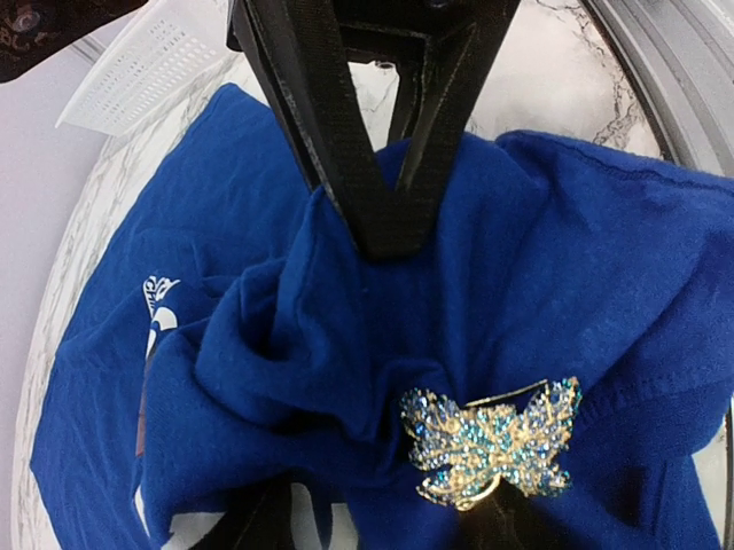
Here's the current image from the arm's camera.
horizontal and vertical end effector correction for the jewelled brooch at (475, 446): right 2.1 centimeters, up 2.2 centimeters
